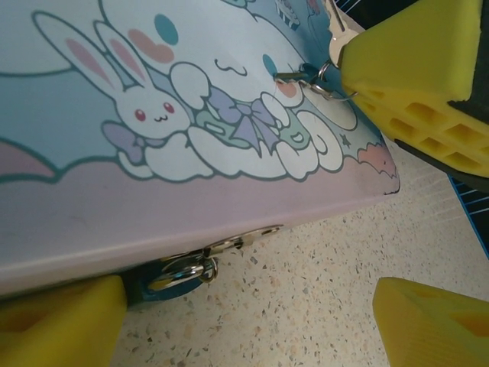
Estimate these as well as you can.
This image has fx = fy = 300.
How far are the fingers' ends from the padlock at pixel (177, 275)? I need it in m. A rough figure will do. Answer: 0.02 m
